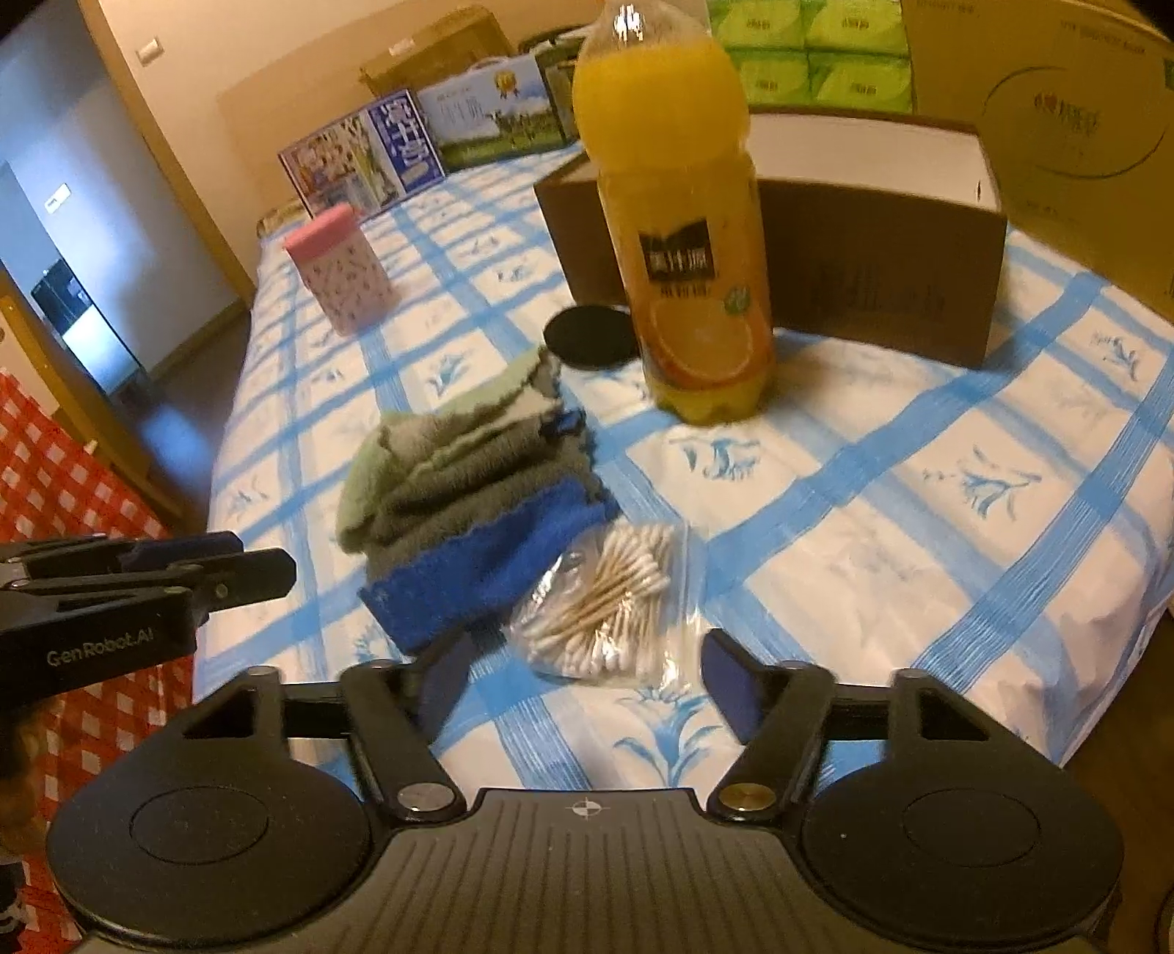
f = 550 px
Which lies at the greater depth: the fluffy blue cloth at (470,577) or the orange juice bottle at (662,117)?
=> fluffy blue cloth
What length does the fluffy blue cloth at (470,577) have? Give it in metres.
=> 0.128
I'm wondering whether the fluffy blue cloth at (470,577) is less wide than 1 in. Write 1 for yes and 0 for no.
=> 0
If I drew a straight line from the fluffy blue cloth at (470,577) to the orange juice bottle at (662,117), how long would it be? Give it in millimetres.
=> 235
